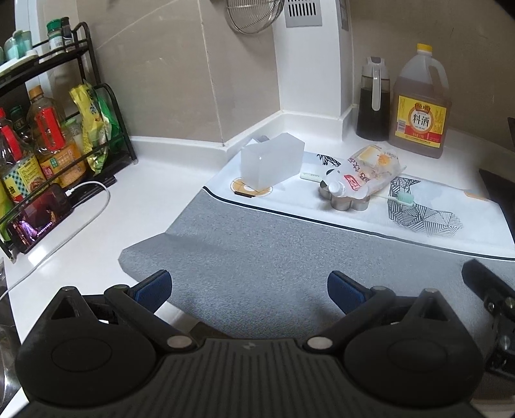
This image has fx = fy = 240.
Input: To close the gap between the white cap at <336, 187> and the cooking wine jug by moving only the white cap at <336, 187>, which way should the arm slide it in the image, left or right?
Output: Right.
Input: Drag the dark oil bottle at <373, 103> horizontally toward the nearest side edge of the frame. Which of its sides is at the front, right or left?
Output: Right.
